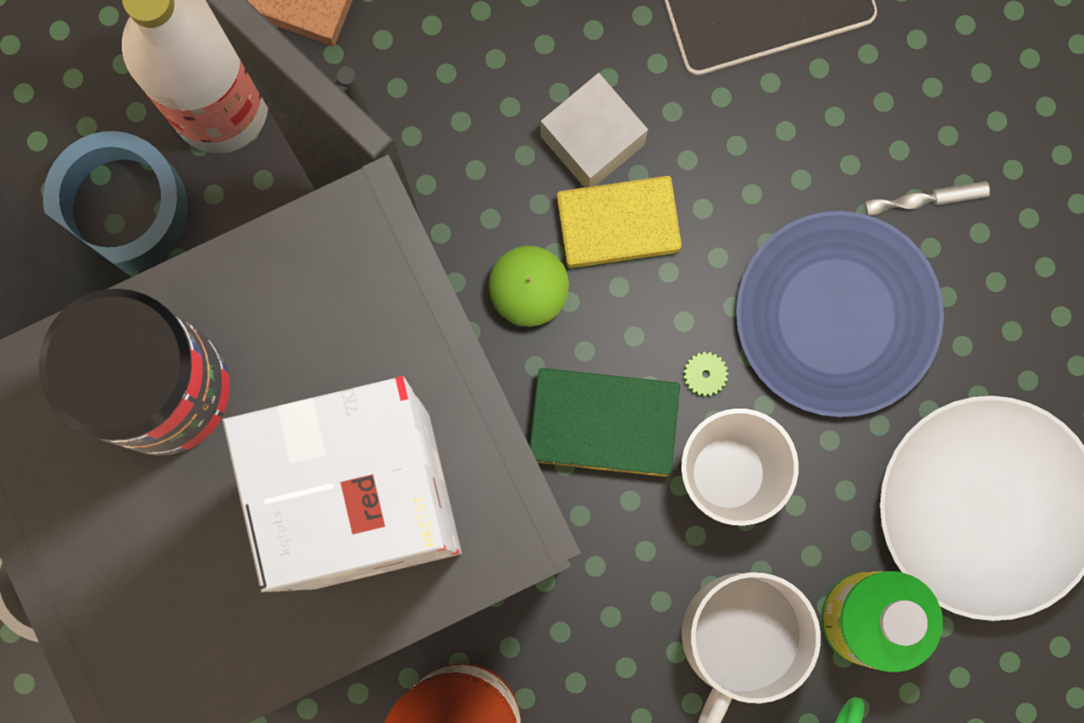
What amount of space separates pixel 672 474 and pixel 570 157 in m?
0.251

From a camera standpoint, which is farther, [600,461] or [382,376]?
[600,461]

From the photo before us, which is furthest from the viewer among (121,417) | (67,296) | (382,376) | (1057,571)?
(1057,571)

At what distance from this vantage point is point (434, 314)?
3.379 ft

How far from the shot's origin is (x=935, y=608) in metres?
1.458

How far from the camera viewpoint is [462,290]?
1603 millimetres

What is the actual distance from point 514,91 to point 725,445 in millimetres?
317

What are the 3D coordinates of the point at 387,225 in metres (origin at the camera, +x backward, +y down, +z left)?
(-1.035, -0.067, 0.076)

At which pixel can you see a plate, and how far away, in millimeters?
[840, 313], 1597 millimeters

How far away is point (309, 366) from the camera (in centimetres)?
102.8

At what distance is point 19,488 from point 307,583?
222 mm

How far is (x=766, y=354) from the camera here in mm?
1584

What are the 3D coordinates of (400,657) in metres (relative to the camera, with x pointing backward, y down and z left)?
(-1.574, 0.222, 0.106)

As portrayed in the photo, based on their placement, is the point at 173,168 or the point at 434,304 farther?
the point at 173,168

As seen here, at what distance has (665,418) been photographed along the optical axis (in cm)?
156.2

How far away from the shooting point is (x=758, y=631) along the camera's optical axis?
1573 mm

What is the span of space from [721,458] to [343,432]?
0.790 metres

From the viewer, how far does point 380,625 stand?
1.015 metres
